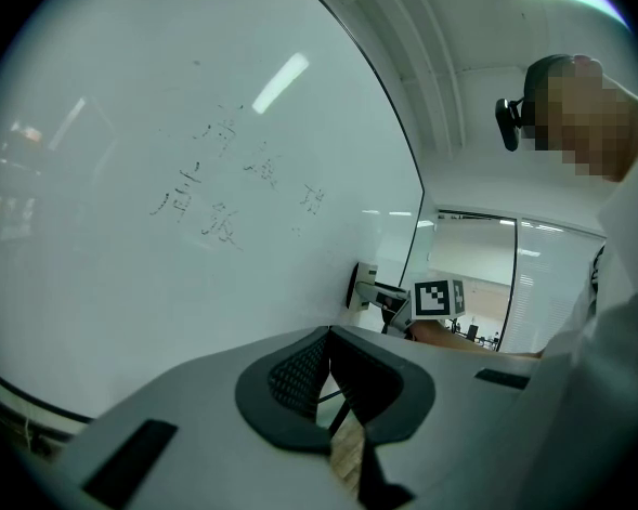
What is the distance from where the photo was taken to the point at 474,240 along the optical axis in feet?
8.304

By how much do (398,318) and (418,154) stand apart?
246.4 cm

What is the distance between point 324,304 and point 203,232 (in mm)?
239

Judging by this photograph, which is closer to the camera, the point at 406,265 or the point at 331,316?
the point at 331,316

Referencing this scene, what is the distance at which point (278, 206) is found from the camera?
20.9cm

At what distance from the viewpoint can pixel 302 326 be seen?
282 mm

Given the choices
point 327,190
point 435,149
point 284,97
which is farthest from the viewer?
point 435,149

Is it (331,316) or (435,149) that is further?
(435,149)

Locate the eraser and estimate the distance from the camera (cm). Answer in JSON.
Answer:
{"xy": [364, 272], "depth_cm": 34.1}

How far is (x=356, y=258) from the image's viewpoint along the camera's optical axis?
360mm

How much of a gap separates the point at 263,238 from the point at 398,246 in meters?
0.475

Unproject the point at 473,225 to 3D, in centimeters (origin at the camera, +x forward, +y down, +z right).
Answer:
(260.8, -58.6, 323.1)

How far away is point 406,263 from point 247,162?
0.673m

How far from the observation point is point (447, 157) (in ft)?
5.351

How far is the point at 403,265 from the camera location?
611 millimetres

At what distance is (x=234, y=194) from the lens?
0.551 feet

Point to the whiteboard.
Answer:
(95, 278)

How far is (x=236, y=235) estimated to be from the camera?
18.0cm

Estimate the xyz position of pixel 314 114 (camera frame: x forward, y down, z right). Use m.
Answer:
(0.211, -0.224, -0.008)
